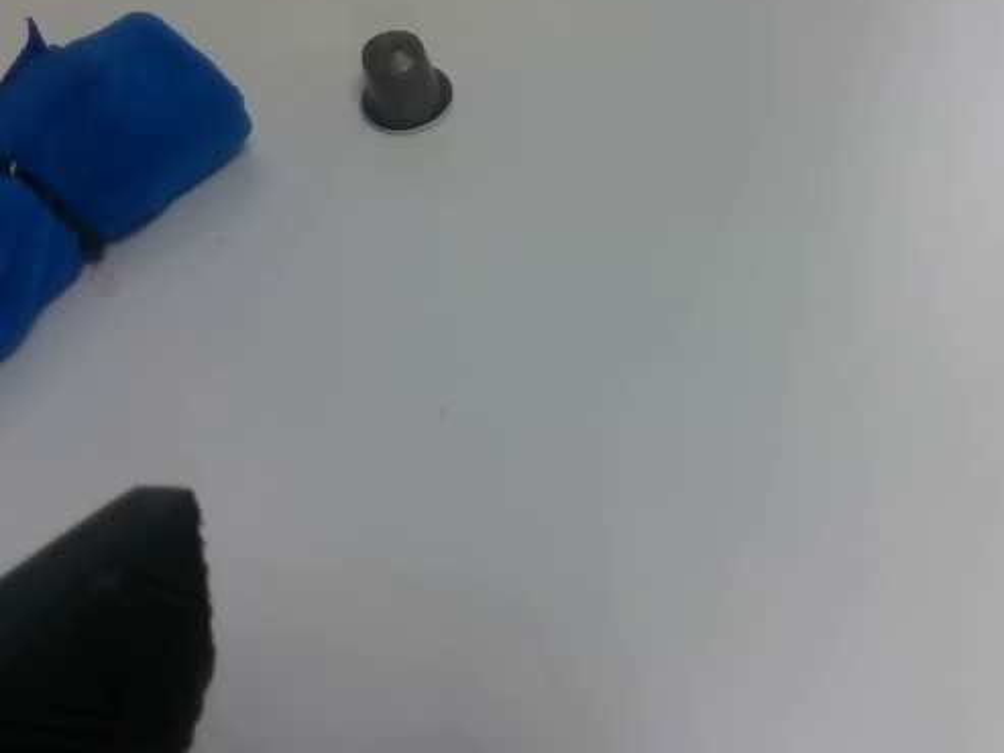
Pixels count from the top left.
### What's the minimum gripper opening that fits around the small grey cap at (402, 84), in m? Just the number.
0.035

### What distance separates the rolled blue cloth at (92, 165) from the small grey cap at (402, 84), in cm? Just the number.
10.9

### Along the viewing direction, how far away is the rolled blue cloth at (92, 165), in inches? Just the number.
16.4

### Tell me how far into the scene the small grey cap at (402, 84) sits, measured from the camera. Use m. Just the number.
0.459

